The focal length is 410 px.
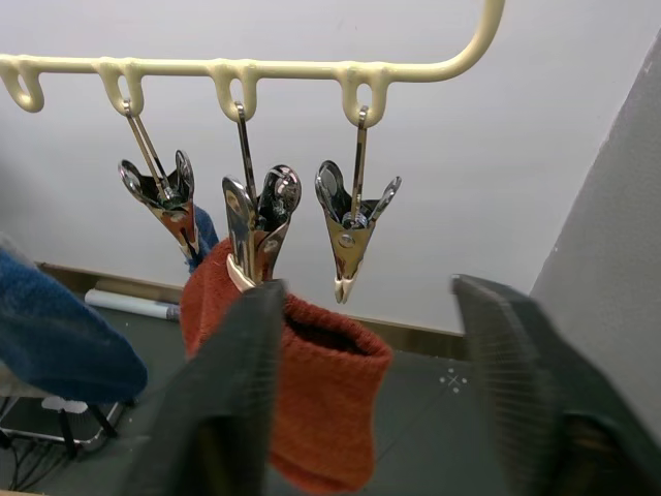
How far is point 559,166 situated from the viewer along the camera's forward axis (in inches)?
28.27

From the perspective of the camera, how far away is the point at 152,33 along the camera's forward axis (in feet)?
2.332

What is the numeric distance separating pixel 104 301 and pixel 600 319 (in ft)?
3.757

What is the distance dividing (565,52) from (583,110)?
0.103 meters

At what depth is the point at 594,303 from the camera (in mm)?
713

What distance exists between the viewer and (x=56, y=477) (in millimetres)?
826

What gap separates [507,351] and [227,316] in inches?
2.13

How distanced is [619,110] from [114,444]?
1165mm

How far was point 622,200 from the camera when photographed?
656 millimetres

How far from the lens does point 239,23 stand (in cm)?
68.4

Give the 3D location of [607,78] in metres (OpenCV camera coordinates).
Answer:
(0.429, -0.260, 0.625)

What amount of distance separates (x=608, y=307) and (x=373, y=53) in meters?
0.584

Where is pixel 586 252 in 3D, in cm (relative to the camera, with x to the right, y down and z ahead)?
(46.5, 1.4, 73.7)

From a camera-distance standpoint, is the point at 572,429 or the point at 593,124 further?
the point at 593,124

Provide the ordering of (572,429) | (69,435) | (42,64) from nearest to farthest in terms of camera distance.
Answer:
(572,429) < (42,64) < (69,435)

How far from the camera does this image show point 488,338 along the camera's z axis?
83 mm

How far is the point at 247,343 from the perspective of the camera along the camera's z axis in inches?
2.83

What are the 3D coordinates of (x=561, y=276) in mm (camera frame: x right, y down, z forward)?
(458, 63, 806)

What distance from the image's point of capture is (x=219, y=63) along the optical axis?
0.211 metres

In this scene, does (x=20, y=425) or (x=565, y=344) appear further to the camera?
(x=20, y=425)

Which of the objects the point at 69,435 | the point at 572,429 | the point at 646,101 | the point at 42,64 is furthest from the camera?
the point at 69,435

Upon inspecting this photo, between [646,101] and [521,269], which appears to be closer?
[646,101]

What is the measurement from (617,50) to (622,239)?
290mm
